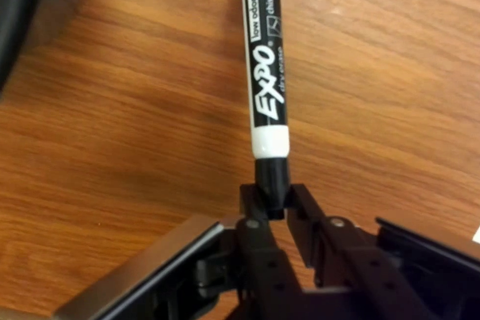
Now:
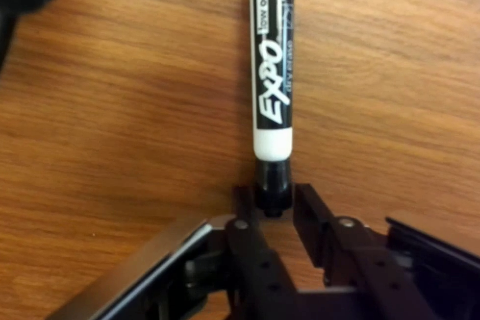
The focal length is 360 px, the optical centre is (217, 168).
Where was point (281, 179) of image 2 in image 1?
moved
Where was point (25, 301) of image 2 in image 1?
[37, 275]
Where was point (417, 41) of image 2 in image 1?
[376, 89]
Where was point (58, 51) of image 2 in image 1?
[82, 73]
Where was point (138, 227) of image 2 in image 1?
[137, 220]
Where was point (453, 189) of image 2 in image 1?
[395, 207]
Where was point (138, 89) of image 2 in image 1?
[146, 109]
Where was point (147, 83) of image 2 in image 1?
[154, 105]
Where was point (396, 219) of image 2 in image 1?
moved
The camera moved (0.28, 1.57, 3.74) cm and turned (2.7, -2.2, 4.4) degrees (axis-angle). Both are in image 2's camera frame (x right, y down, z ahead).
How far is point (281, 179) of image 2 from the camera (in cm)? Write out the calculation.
Same point in image 1: it moved, so can't triangulate
Depth by eye ≈ 16.2 cm
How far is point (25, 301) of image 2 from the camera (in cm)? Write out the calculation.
Same point in image 1: (37, 275)
Lens distortion: small
Corrected for the turn = (37, 275) rotated by (-2.7, 2.2, -4.4) degrees = (61, 305)
Disparity in x = 61 - 25 = 36 px
Pixels from centre = 61 - 217 = -156 px
Depth = (focal length * move right - pixels from centre * move ahead) / disparity = (360 * 0.28 - (-156) * 3.74) / 36 = (100.8 - (-583.44)) / 36 = 684.24 / 36 = 19.0 cm
